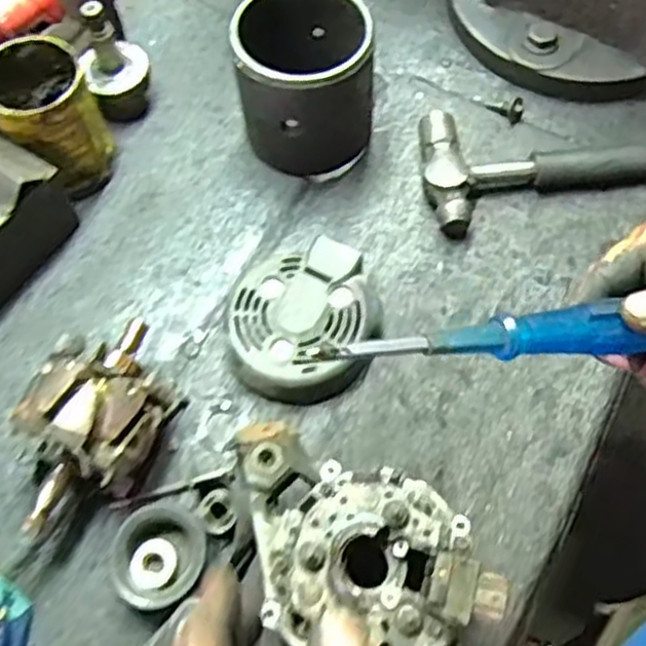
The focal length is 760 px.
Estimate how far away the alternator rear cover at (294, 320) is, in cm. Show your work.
Endpoints: (320, 236), (320, 402)
Actual span ≈ 12.2 cm
Span in pixels = 402 - 236 = 166 px
Distance from the camera = focal length · actual span / span in pixels = 760 · 12.2 / 166 = 55.9 cm
